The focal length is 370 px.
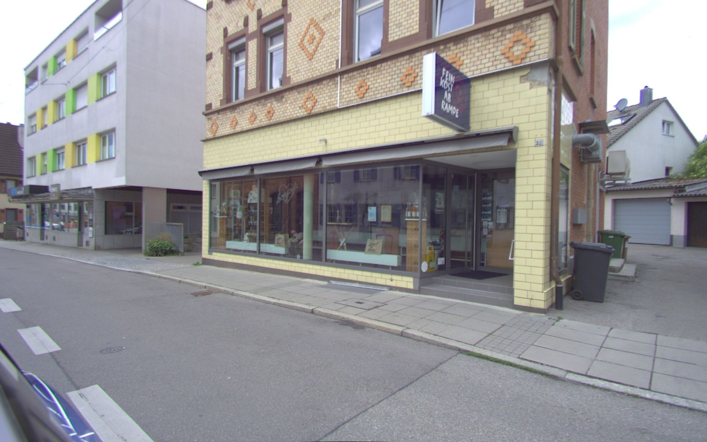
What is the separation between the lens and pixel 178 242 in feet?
56.7

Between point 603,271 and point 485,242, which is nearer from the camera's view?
point 603,271

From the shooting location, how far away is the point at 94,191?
62.8 ft

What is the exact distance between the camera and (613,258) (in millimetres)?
6469

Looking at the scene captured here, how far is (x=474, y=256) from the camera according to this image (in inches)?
367

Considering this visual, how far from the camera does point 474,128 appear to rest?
6452 mm

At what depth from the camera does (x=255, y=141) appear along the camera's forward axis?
10344 mm

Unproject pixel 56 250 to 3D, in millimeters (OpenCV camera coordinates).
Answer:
(-15286, 1575, 19274)

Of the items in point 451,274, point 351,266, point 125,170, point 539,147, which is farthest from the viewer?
point 125,170

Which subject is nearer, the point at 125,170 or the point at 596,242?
the point at 596,242

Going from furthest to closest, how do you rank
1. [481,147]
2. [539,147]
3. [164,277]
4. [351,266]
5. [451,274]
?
[164,277], [351,266], [451,274], [481,147], [539,147]

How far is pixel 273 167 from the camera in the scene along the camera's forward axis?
31.4 feet

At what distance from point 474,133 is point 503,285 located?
3735 millimetres

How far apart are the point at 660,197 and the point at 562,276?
18.8m

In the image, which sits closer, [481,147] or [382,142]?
[481,147]

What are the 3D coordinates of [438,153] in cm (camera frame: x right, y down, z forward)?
(167, -120, 684)

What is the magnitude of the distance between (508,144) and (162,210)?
16856 mm

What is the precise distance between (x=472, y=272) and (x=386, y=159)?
3.04 meters

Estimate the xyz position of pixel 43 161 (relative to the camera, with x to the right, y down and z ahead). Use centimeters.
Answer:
(-2087, -391, 2516)

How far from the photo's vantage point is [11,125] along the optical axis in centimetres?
3814

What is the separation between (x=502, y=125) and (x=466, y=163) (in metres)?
1.80

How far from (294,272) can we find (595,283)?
640 centimetres

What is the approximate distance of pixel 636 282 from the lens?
8.22 meters
